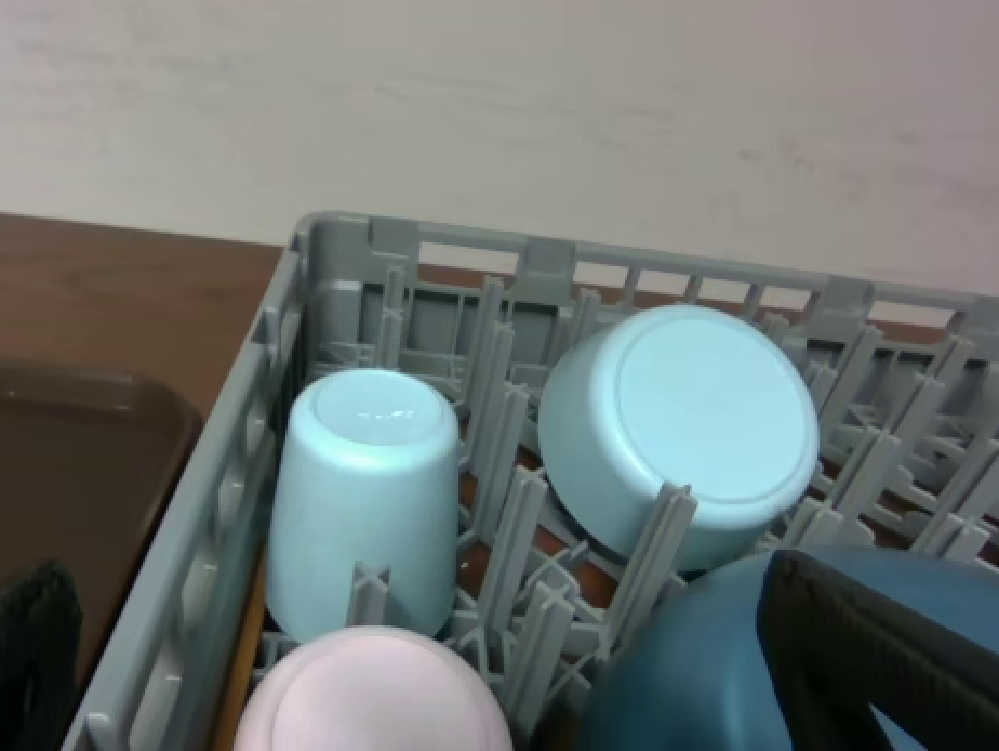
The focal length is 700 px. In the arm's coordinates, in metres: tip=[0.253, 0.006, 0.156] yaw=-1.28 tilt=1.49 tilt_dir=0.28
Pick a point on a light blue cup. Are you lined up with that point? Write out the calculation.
Light blue cup: at (373, 446)
Where the gripper would land, going straight down: below the image
Gap right in the image ≈ -0.004 m
Gap up in the image ≈ 0.113 m
Image right, in the arm's axes = (cos(yaw), sin(yaw)) = (cos(-1.28), sin(-1.28)) = (0.287, -0.958)
Image up, in the arm's axes = (-sin(yaw), cos(yaw)) = (0.958, 0.287)
Move = gap right * image right + gap up * image up = -0.004 * (0.287, -0.958) + 0.113 * (0.958, 0.287) = (0.107, 0.036) m
Goal = tip + move = (0.253, 0.006) + (0.107, 0.036) = (0.360, 0.042) m
Length of the move = sqrt(0.107^2 + 0.036^2) = 0.113 m
Lined up (within 0.02 m)? 0.113 >= 0.02, so no
